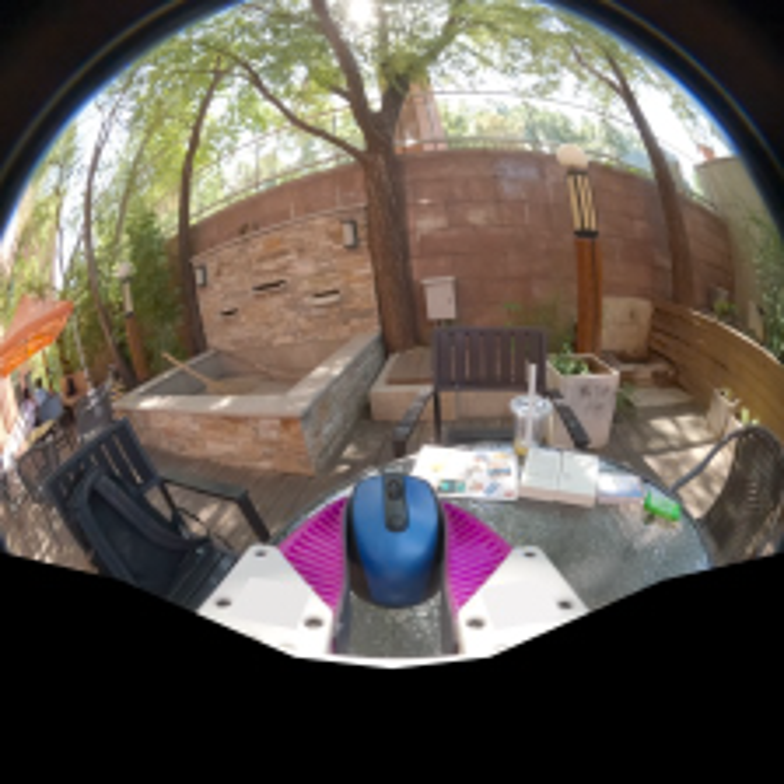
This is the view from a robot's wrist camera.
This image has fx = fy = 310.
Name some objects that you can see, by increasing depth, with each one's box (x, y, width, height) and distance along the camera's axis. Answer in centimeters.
- white book: [556, 452, 42, 56]; 47.4 cm
- white book: [518, 448, 42, 52]; 50.5 cm
- clear plastic cup: [511, 396, 42, 59]; 56.5 cm
- black chair: [392, 326, 196, 132]; 122.4 cm
- lamp post: [556, 144, 46, 210]; 148.3 cm
- white planter: [546, 354, 74, 94]; 152.2 cm
- gray electrical box: [420, 276, 35, 46]; 308.9 cm

